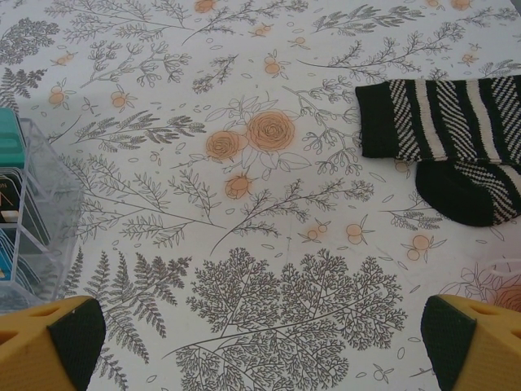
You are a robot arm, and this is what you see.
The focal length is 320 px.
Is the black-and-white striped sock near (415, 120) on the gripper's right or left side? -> right
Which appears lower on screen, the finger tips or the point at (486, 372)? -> the point at (486, 372)
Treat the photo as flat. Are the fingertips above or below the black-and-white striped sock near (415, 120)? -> below
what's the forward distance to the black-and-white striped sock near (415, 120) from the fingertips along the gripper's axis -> 19.3 centimetres
